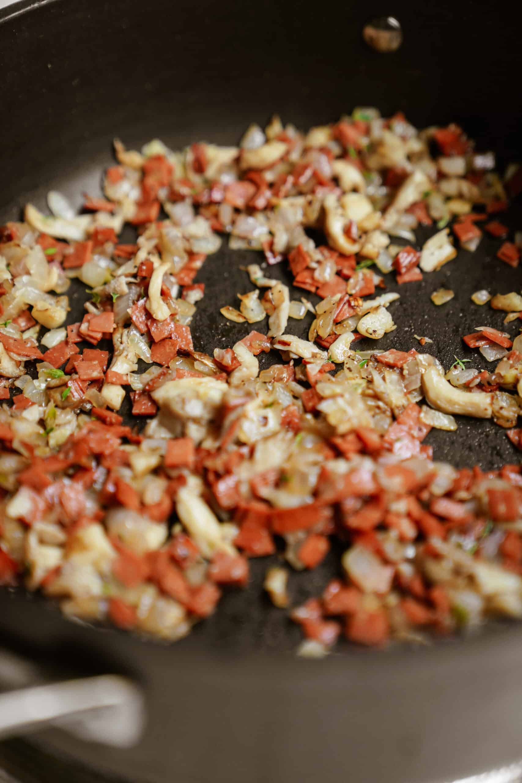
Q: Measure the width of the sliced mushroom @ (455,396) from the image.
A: 1.1 cm
